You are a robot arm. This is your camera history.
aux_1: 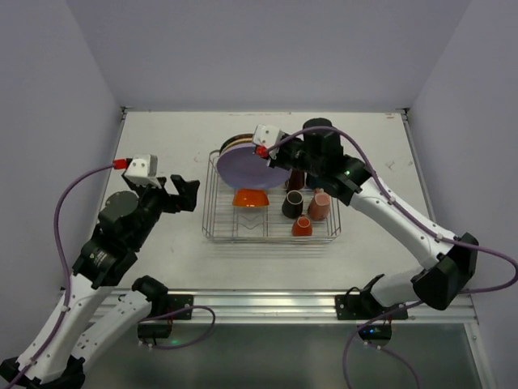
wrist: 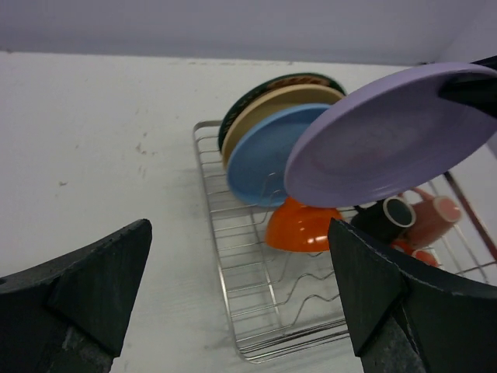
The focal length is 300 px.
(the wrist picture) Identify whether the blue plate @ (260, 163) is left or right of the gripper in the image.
Right for the blue plate @ (260, 163).
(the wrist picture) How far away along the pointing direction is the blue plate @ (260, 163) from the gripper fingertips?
The blue plate @ (260, 163): 8.4 in.
